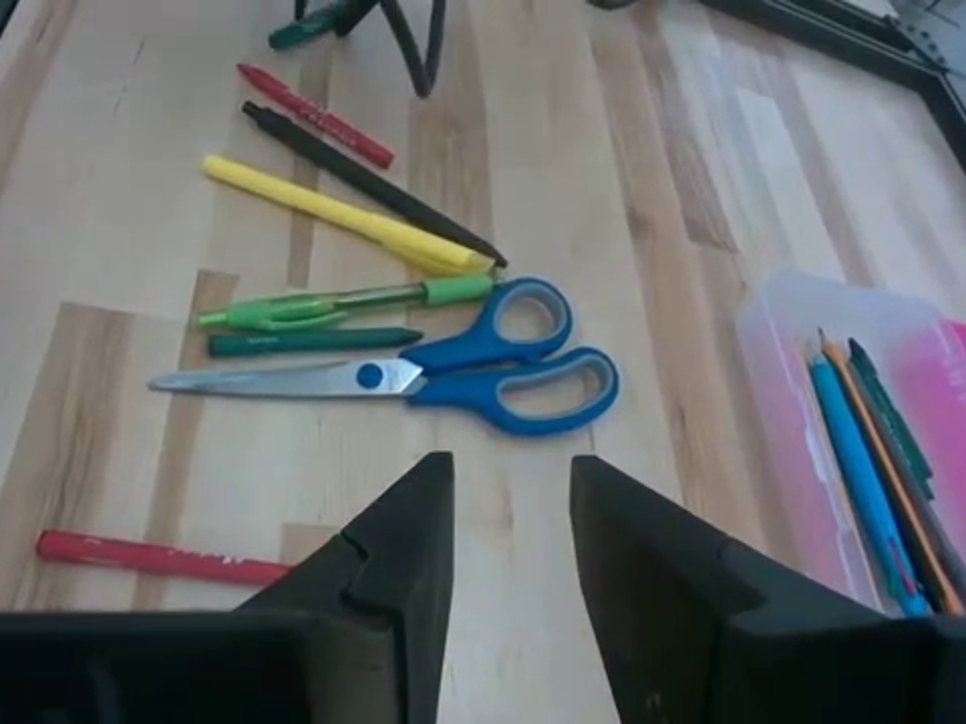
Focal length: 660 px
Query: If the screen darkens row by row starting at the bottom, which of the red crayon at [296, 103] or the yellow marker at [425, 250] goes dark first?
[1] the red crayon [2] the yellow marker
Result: [2] the yellow marker
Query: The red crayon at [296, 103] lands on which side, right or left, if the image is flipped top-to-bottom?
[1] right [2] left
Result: [2] left
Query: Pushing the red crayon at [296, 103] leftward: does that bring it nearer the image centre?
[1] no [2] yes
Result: [1] no
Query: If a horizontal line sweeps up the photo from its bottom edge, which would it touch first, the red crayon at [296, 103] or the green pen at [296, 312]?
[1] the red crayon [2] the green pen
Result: [2] the green pen
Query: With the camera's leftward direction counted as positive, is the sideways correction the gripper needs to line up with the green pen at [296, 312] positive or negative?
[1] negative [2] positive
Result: [2] positive
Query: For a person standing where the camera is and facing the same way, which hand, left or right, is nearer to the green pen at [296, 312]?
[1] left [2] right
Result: [1] left
